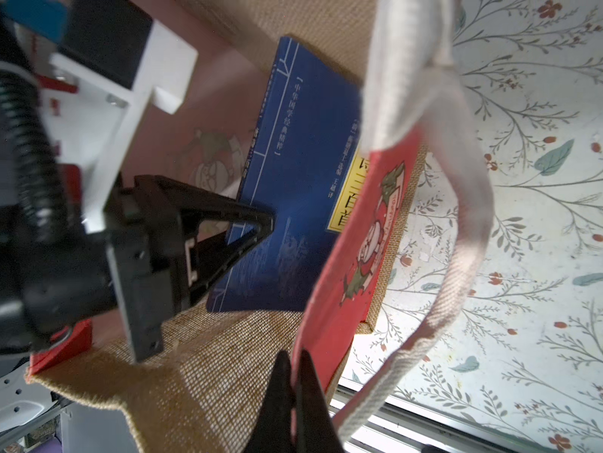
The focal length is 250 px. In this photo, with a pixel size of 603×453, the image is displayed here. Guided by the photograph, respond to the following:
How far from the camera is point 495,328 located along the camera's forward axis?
10.26 inches

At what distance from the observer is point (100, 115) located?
0.311 feet

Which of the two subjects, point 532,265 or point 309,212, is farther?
point 532,265

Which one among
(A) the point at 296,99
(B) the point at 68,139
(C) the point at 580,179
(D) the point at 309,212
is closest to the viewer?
(B) the point at 68,139

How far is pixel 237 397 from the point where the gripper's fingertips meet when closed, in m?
0.087

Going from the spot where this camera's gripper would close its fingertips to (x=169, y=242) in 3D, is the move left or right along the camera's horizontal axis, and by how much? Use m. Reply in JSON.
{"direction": "left", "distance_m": 0.058}

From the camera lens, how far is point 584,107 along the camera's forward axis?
0.732 feet

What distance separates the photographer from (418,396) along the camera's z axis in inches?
11.62

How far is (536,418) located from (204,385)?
317mm

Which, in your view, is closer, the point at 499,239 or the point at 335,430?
the point at 335,430

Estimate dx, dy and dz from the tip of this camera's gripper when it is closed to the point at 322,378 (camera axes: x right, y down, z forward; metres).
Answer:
(0.011, 0.019, 0.029)

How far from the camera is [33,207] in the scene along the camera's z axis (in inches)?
3.33

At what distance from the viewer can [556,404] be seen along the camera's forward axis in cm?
24.7

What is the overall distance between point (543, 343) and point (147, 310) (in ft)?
1.098

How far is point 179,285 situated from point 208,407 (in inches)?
2.91

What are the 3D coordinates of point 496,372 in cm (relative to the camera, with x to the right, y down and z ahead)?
(19.9, 13.9, 26.4)

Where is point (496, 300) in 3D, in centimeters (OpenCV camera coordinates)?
(19.6, 6.9, 25.8)

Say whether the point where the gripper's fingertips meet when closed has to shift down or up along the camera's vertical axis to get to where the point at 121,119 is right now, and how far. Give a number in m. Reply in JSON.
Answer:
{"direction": "up", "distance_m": 0.087}

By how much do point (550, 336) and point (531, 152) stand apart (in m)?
0.162

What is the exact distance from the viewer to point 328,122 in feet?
0.610

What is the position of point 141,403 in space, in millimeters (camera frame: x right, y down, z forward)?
(-83, 85, 132)

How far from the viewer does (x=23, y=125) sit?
0.080 meters

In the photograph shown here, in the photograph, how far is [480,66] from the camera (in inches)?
9.79

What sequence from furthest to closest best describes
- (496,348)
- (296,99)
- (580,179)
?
(496,348) > (580,179) > (296,99)

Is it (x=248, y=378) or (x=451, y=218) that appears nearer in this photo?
(x=248, y=378)

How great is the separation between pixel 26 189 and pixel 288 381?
0.340ft

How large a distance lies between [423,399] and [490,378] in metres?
0.072
